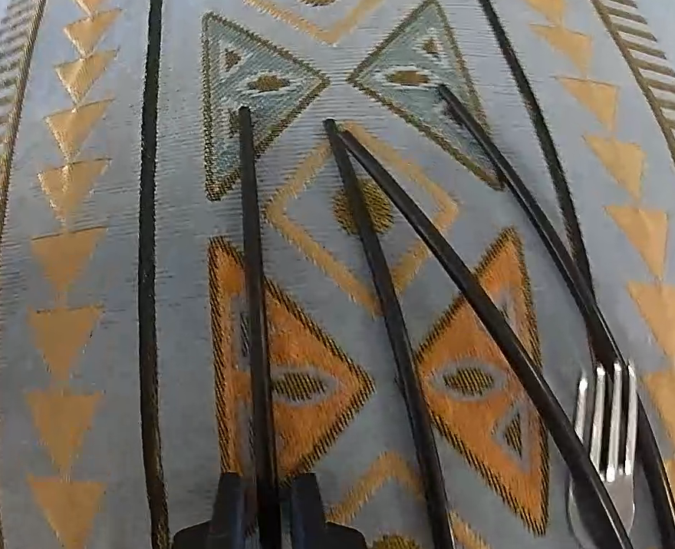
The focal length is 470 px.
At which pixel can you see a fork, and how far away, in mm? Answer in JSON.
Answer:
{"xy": [610, 440], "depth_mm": 113}

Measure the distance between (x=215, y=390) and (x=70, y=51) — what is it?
0.152m

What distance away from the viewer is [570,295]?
12.5cm

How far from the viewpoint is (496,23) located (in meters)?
0.156

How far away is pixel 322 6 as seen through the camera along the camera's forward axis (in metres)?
0.158

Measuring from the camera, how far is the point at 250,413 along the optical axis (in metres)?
0.117

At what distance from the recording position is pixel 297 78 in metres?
0.148

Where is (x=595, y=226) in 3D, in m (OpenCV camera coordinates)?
(0.080, -0.018, 0.131)

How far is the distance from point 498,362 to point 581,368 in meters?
0.026

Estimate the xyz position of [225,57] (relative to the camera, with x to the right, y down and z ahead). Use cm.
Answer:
(-3.5, -7.8, 15.2)

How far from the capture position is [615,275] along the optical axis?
5.00 inches

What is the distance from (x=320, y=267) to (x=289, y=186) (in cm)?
2.6

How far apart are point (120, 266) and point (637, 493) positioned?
0.549 feet

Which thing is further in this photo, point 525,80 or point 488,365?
point 525,80

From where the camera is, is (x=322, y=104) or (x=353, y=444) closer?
(x=353, y=444)

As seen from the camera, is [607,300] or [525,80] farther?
[525,80]

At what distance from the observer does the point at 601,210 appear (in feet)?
0.437

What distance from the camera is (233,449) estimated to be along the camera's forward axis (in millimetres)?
114
